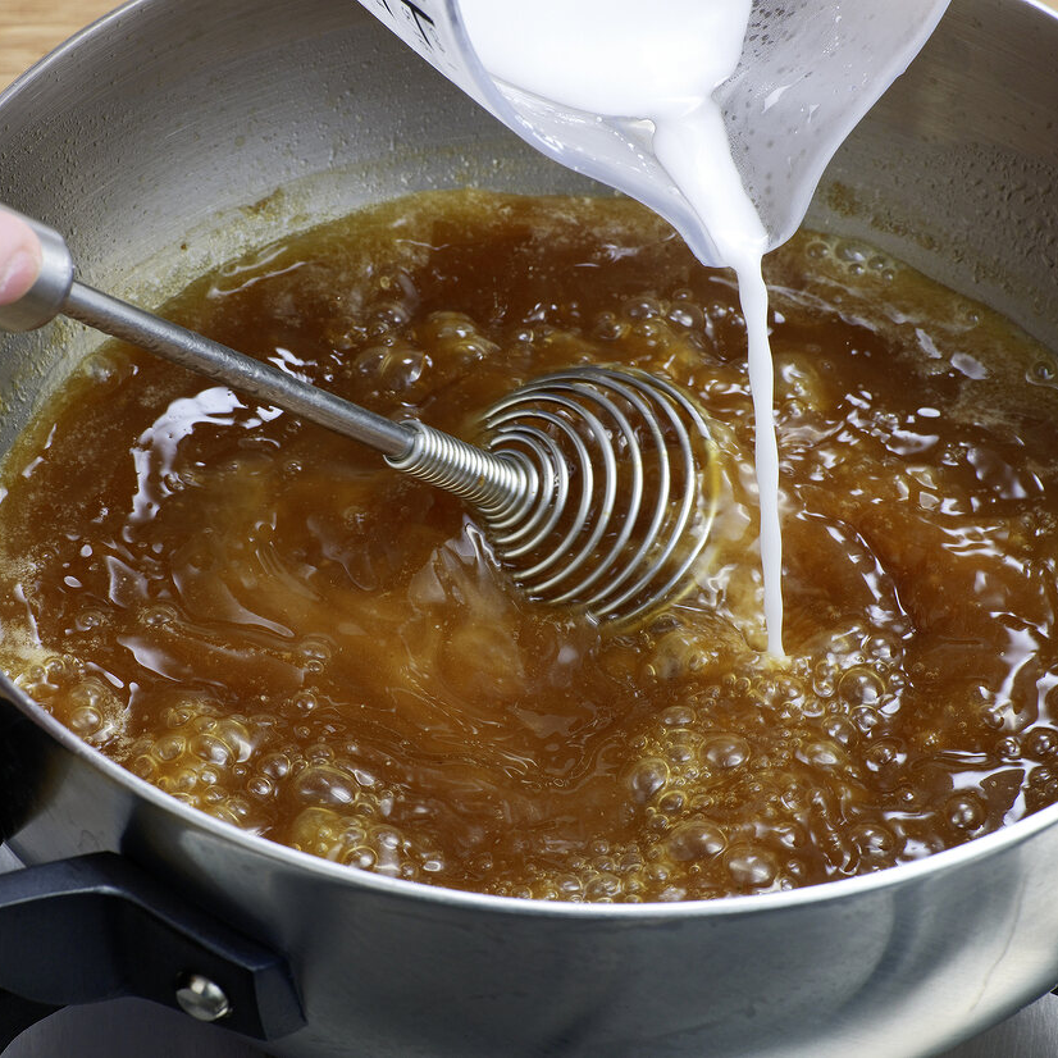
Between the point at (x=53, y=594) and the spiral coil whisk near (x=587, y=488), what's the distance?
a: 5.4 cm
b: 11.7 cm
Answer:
b
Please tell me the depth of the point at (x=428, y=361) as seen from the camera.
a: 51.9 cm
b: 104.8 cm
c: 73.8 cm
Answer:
a
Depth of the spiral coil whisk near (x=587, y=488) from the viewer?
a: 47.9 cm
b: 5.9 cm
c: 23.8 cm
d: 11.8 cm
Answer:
a
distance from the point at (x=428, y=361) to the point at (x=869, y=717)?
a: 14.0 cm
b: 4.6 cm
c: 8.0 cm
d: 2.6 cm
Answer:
a
